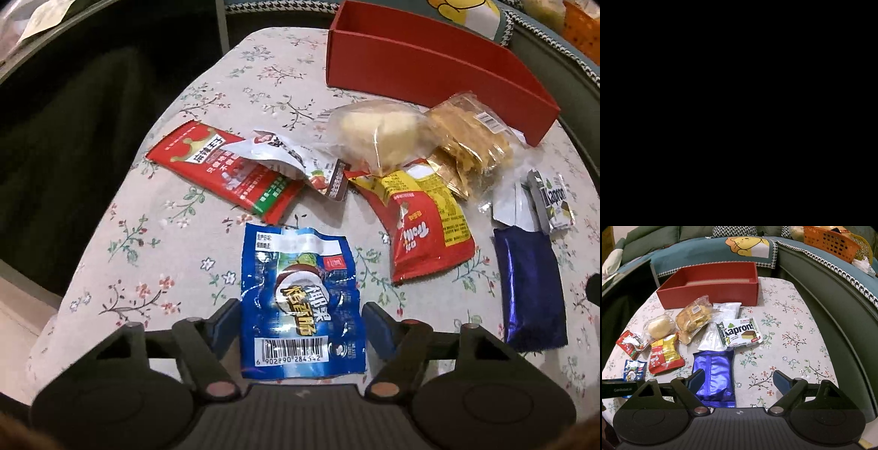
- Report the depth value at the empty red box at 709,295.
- That's 0.301 metres.
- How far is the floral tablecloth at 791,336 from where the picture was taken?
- Close to 0.259 metres.
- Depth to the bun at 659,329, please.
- Roughly 0.238 metres.
